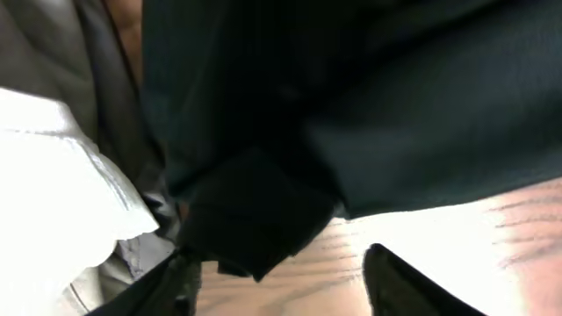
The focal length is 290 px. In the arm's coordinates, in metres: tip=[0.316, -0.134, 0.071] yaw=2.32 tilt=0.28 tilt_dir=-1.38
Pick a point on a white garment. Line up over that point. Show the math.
White garment: at (73, 204)
Where the gripper would land: (311, 182)
Offset right in the image ≈ -0.096 m
Offset up in the image ≈ 0.002 m
Image right, in the arm's axes = (cos(yaw), sin(yaw)) = (cos(2.32), sin(2.32)) = (-0.681, 0.732)
Image up, in the arm's axes = (-sin(yaw), cos(yaw)) = (-0.732, -0.681)
Move = offset right × image right + offset up × image up = -0.096 × (-0.681, 0.732) + 0.002 × (-0.732, -0.681) = (0.064, -0.072) m
New position = tip + move = (0.316, -0.134) + (0.064, -0.072) = (0.380, -0.206) m
Distance to move = √(0.064² + (-0.072)²) = 0.096 m
Lined up before the move (within 0.02 m)? 0.096 ≥ 0.02, so no
